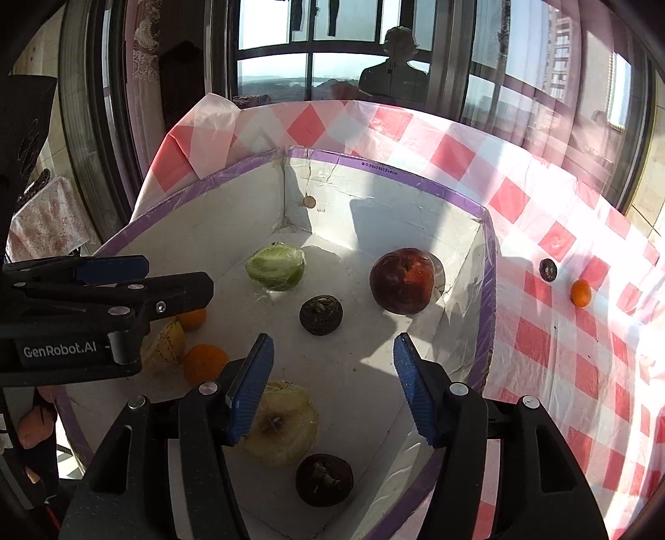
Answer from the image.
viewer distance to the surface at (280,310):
0.253 meters
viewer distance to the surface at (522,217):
0.310 meters
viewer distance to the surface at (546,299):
0.280 meters
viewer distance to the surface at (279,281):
0.240 meters
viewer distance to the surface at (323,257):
0.311 meters
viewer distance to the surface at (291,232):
0.340 meters
